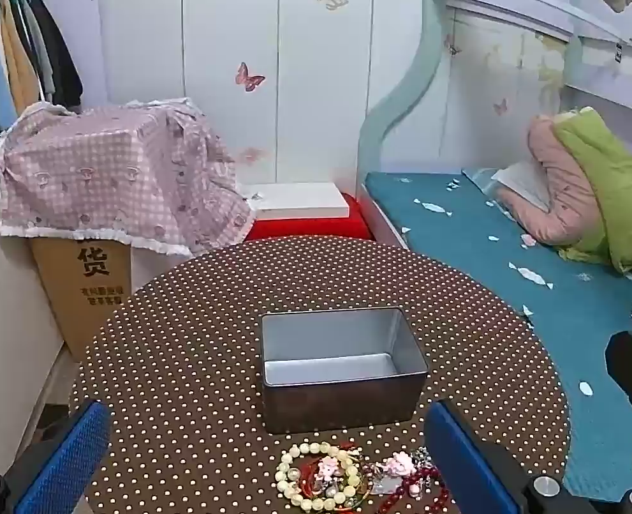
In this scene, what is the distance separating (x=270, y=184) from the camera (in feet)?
5.799

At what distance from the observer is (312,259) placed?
1.945 feet

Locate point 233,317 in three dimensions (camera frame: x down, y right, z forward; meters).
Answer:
(0.074, -0.101, 0.466)

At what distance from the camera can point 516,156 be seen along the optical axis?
184.0cm

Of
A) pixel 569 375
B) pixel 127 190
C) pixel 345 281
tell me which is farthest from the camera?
pixel 127 190

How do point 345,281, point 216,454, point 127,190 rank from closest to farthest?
point 216,454 → point 345,281 → point 127,190

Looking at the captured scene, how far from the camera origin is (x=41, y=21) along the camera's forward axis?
99.0 cm

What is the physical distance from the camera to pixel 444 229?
4.471ft

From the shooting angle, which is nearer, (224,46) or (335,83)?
(224,46)

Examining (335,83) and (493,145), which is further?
(493,145)

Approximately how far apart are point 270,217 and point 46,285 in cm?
87.4

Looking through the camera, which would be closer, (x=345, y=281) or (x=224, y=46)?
(x=345, y=281)

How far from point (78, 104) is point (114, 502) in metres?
1.536

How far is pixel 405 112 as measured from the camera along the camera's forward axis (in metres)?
1.672

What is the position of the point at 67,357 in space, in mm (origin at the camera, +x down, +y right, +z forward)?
(365, -924, 1214)

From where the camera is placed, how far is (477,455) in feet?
0.254

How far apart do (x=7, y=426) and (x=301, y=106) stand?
64.10 inches

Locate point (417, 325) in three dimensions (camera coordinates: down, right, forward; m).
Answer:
(0.083, 0.128, 0.472)

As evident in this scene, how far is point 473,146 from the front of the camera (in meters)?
1.800

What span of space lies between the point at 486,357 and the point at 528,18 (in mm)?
1890

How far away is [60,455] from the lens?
0.218ft

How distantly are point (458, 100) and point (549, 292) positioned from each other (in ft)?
3.440

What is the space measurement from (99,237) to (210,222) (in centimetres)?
48.0
